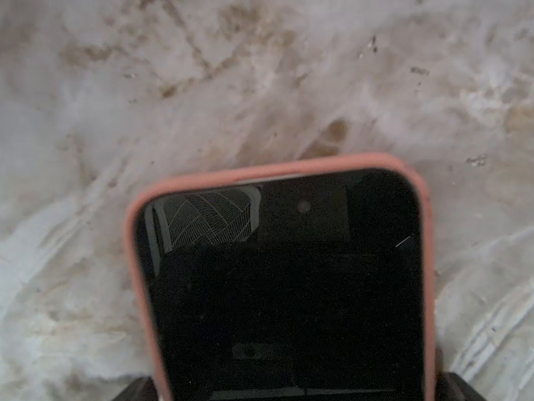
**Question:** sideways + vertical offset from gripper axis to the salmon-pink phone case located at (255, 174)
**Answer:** The gripper should go 1.0cm left and 6.2cm up.

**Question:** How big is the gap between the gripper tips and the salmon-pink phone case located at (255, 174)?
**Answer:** Distance is 6.4cm.

